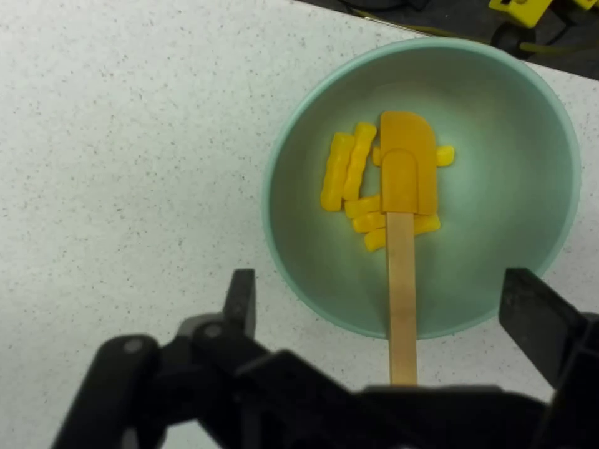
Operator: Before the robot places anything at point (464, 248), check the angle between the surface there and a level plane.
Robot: 66°
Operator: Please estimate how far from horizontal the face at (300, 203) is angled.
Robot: 65°
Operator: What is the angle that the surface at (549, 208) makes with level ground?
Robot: 83°
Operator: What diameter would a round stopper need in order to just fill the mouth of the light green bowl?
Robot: 0.159 m
